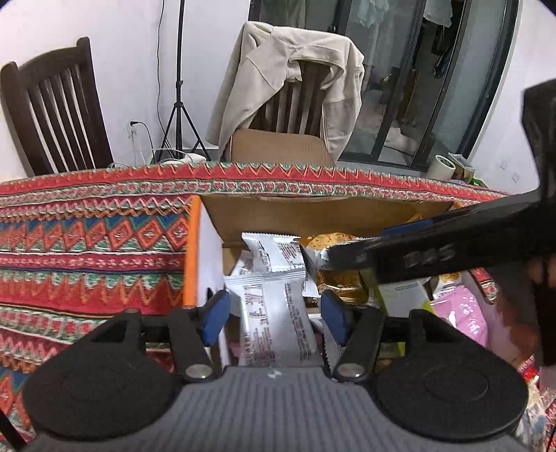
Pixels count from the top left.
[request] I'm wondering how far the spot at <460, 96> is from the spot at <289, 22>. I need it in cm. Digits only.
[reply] 159.5
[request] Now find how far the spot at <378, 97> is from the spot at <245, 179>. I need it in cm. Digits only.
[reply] 199.1
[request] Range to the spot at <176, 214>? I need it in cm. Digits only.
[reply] 29.3
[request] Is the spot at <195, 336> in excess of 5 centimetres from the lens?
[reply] yes
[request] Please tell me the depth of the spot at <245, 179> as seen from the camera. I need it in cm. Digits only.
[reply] 36.5
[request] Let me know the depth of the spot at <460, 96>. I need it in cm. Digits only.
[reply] 164.1
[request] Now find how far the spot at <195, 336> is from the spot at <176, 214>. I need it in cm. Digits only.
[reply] 24.0
